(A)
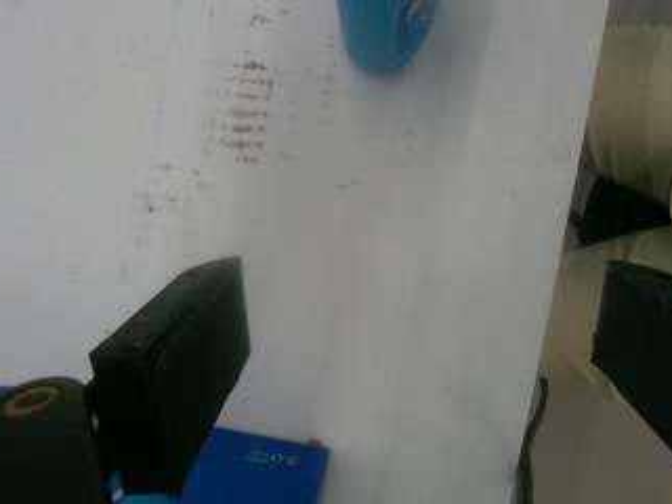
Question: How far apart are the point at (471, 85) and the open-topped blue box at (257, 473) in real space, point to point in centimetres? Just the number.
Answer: 29.4

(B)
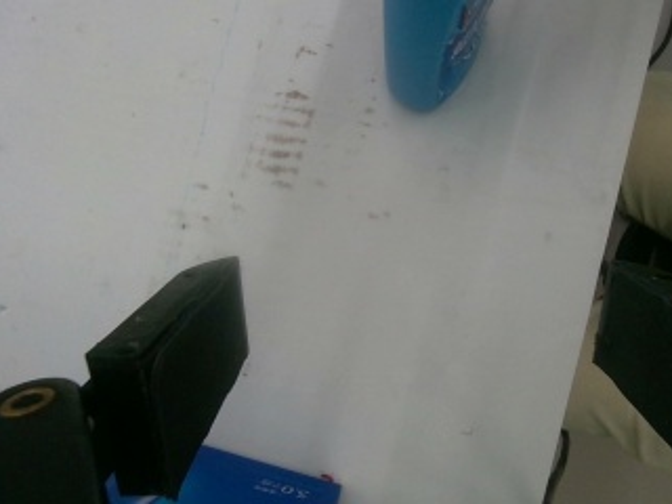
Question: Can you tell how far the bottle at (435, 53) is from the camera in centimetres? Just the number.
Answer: 24.2

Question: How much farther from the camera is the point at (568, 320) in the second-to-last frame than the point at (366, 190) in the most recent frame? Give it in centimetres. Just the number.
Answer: 10.6

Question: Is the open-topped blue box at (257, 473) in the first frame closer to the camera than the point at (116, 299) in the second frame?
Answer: yep

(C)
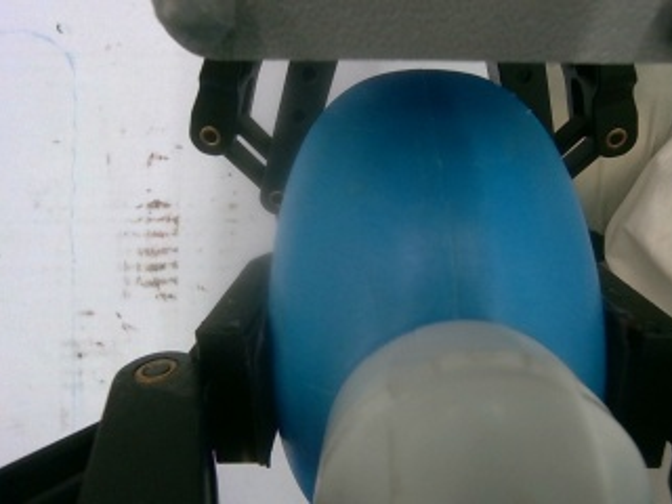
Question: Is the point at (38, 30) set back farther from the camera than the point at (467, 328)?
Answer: yep

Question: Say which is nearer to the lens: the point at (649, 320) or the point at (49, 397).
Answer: point at (649, 320)

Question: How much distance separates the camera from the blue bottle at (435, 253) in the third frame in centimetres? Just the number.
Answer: 6.5

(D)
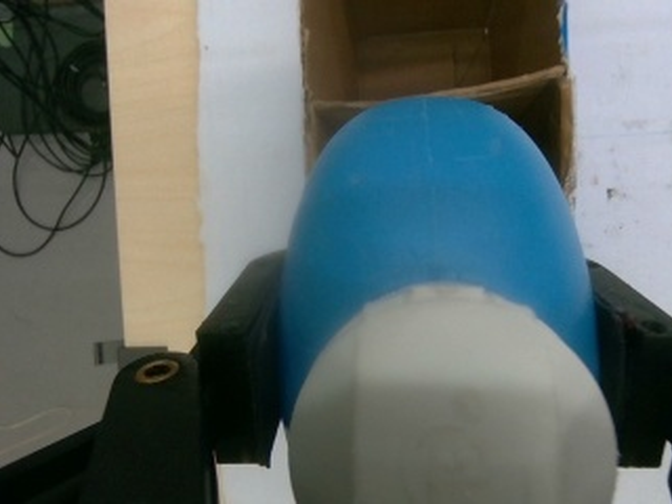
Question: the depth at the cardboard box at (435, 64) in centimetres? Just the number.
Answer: 32.2

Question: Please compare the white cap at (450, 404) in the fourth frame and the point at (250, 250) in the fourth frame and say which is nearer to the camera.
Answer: white cap at (450, 404) in the fourth frame

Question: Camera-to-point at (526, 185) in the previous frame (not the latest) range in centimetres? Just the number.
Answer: 7.2

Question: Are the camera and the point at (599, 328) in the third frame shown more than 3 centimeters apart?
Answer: yep

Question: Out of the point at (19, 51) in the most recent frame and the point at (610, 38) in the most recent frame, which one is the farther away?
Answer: point at (19, 51) in the most recent frame

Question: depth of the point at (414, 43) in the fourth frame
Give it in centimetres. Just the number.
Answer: 32.3

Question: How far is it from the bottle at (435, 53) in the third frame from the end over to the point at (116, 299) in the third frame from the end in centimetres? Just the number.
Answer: 27.7

